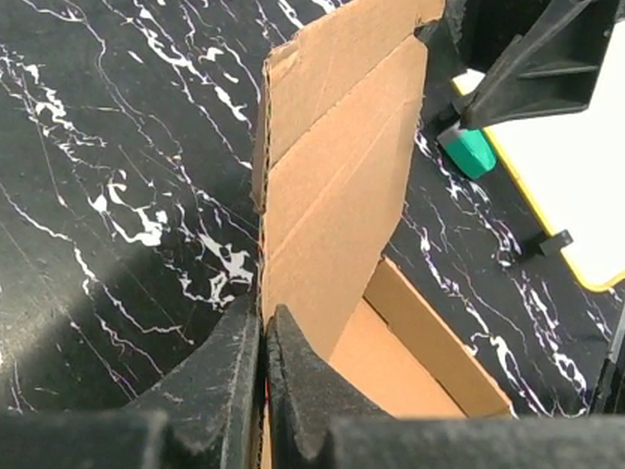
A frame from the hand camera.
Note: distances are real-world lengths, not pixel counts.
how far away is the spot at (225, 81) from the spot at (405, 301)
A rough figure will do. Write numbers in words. Nineteen centimetres
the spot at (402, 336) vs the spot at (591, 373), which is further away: The spot at (591, 373)
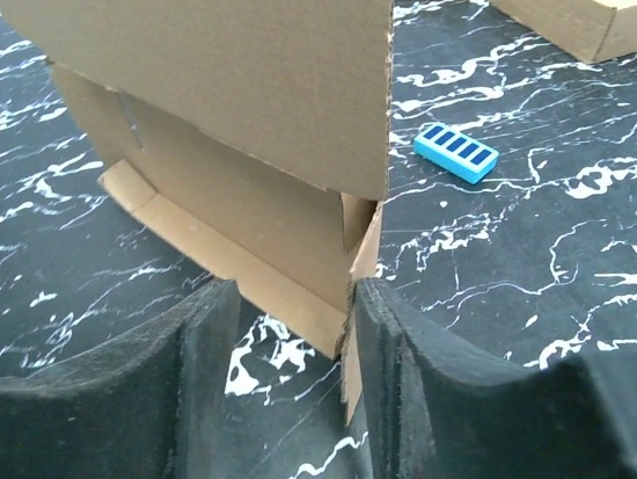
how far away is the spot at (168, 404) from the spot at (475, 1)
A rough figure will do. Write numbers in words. Fifty-seven centimetres
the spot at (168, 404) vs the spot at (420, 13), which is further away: The spot at (420, 13)
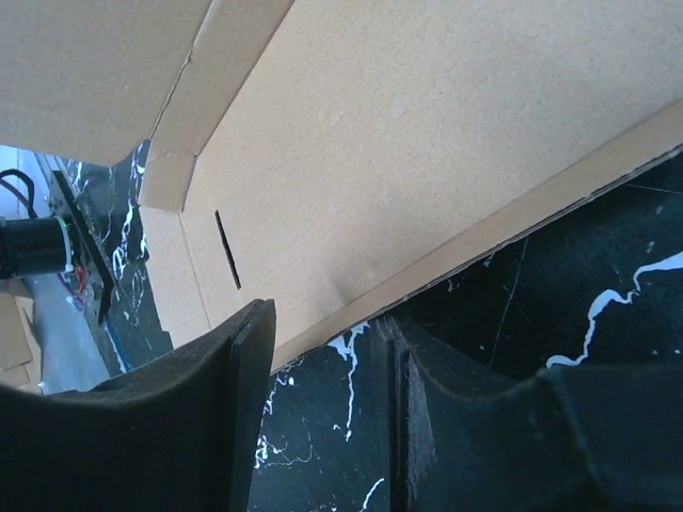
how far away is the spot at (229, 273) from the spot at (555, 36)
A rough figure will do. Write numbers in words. Nineteen centimetres
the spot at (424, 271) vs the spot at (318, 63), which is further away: The spot at (318, 63)
